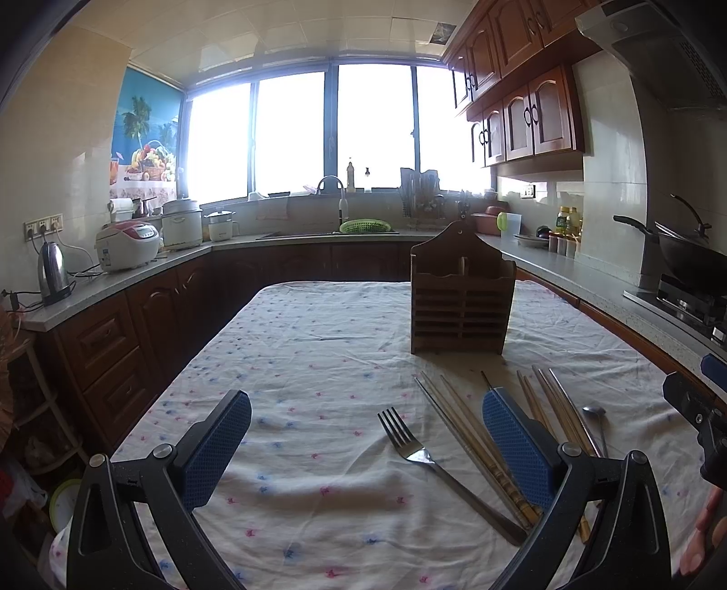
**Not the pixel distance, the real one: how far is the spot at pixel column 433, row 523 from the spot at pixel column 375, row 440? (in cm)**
Somewhere around 10.4 centimeters.

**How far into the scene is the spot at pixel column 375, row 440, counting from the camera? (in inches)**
Estimated at 9.8 inches.

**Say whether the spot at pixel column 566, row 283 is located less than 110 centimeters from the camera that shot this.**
yes

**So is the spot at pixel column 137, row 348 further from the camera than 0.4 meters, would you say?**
yes

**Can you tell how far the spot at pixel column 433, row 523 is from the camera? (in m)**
0.160 meters, roughly.

